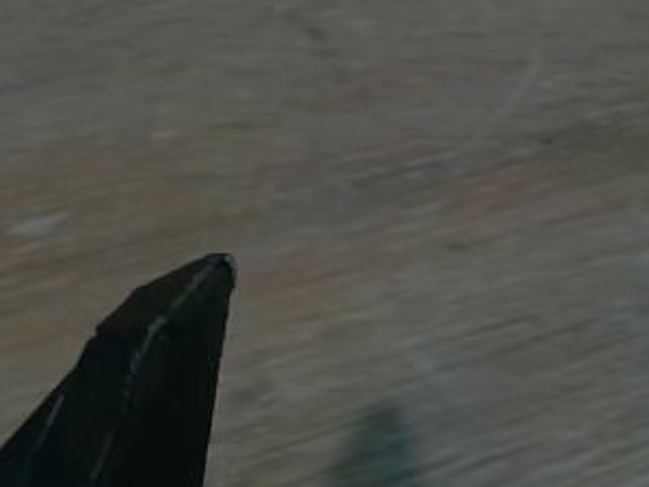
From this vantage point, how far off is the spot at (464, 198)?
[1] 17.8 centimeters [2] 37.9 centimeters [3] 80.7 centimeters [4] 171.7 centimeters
1
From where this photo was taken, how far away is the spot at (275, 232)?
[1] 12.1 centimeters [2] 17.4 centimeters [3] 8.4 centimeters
2
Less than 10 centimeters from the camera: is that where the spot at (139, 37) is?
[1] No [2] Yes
1
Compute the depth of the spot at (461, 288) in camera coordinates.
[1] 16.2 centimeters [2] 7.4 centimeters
1
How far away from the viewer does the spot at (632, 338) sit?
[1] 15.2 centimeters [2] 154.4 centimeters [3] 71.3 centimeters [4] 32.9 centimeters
1
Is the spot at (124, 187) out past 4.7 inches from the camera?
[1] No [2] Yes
2
